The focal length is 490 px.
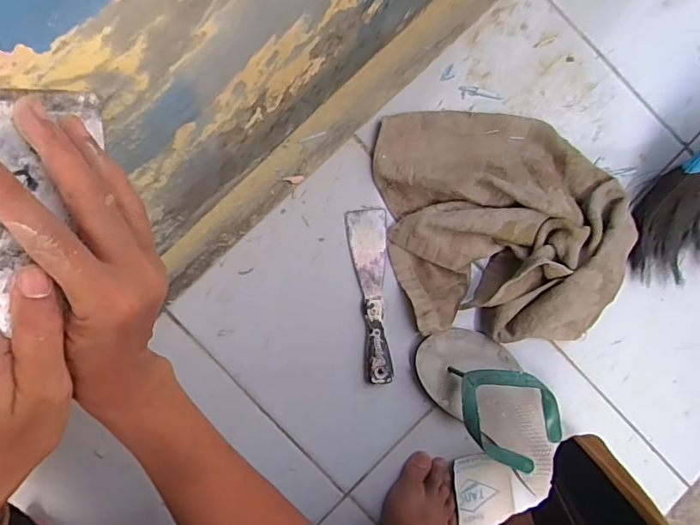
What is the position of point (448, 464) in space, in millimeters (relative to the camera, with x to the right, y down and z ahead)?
(114, 234, 570)

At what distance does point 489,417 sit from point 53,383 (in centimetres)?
48.8

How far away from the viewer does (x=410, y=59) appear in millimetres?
597

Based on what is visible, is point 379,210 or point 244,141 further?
point 379,210

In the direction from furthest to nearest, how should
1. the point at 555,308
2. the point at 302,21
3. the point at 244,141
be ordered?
1. the point at 555,308
2. the point at 244,141
3. the point at 302,21

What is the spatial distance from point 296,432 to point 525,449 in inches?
10.57

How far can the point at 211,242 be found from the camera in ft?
1.865

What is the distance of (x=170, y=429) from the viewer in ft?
0.952

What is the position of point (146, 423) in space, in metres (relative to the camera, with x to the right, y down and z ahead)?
(-0.117, 0.092, 0.282)

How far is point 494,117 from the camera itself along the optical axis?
59.0 cm

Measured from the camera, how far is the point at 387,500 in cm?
56.8

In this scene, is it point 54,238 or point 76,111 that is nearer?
point 54,238

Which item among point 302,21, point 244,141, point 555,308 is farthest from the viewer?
point 555,308

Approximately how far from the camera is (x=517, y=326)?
55.7 centimetres

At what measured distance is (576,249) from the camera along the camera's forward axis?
0.533 metres

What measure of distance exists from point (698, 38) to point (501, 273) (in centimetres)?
39.7

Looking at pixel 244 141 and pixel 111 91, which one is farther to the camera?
pixel 244 141

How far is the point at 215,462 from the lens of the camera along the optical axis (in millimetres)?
305

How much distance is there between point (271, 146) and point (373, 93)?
0.469ft

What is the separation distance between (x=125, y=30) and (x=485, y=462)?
21.77 inches

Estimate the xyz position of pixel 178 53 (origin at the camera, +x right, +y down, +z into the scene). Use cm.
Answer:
(-9.7, -11.9, 28.0)

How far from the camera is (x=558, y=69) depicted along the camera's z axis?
0.612 metres

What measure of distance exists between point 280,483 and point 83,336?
0.397 metres
